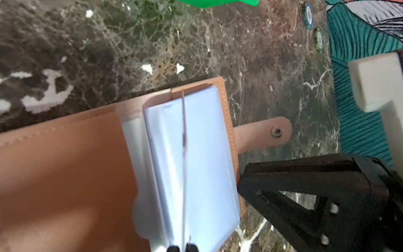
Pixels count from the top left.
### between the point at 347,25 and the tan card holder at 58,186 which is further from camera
The point at 347,25

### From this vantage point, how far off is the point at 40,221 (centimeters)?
8.8 centimeters

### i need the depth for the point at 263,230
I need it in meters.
0.257 meters

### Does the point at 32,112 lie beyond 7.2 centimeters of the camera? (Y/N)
Y

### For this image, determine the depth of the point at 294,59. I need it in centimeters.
35.7 centimeters

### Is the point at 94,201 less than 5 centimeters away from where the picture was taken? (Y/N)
N

